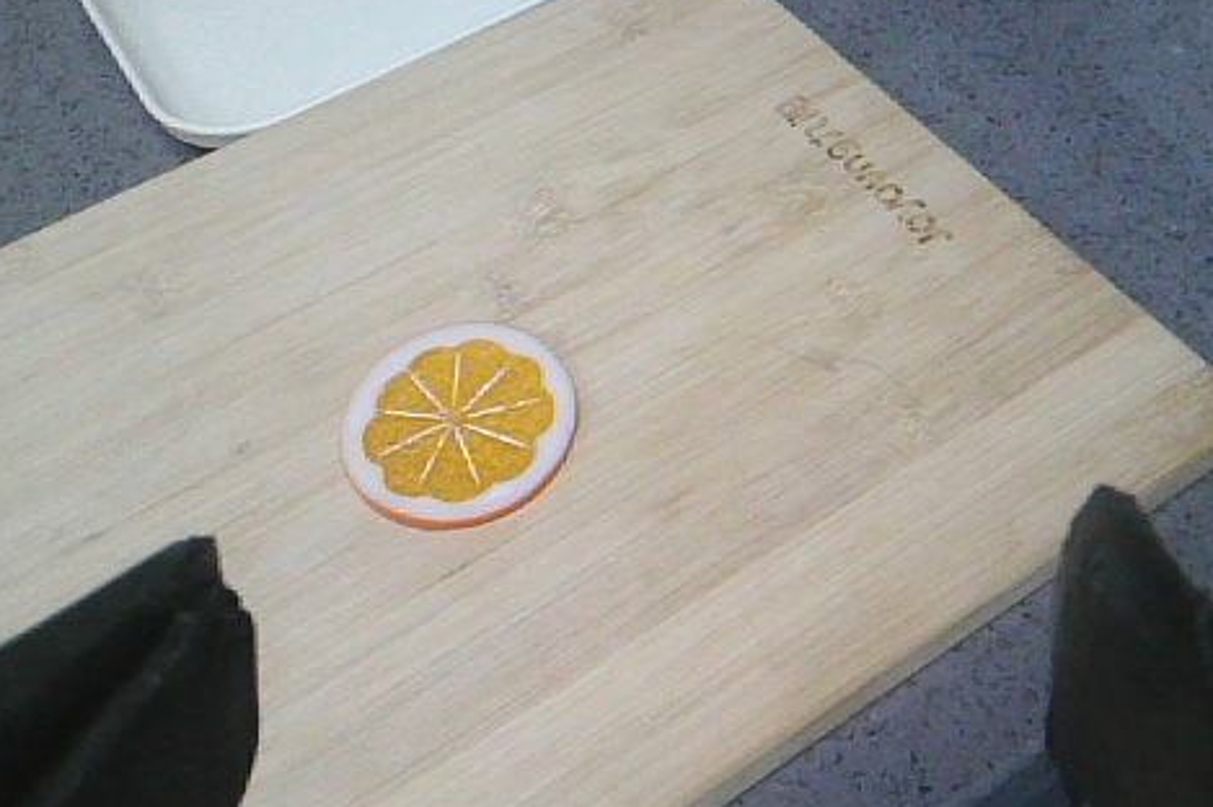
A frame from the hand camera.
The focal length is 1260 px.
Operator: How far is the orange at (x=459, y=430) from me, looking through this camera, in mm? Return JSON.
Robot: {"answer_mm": 305}
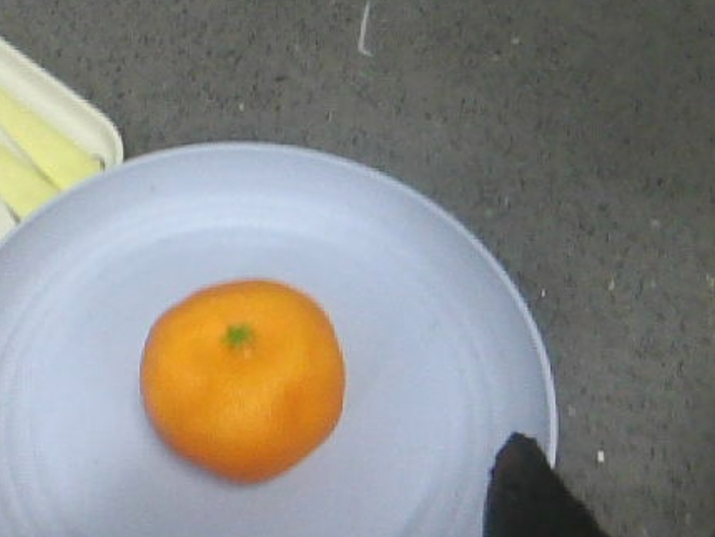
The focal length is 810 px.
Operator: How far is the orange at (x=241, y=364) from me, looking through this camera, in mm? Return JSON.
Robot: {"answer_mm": 264}
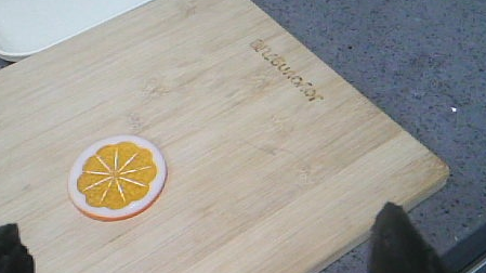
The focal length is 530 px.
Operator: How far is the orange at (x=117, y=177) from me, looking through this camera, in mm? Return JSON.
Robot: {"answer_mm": 306}
